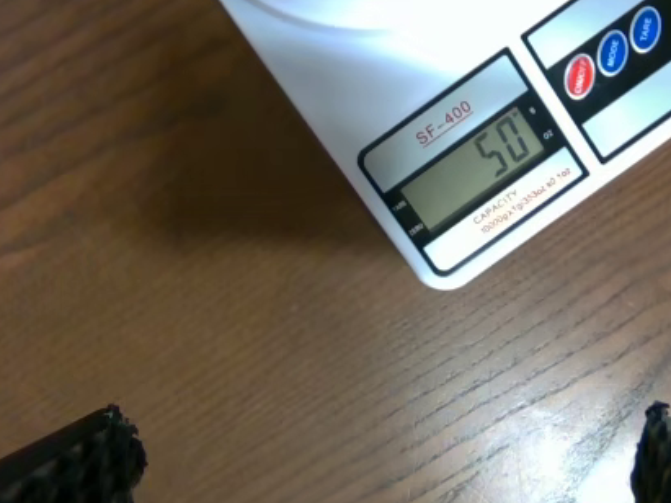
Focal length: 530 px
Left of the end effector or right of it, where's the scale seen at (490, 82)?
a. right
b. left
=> a.
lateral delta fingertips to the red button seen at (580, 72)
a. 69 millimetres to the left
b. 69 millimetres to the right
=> b.
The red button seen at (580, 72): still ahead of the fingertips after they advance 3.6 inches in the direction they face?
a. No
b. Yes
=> b.
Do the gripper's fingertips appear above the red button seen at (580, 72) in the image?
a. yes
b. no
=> b.
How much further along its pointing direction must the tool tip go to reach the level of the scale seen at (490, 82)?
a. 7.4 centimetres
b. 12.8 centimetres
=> b.
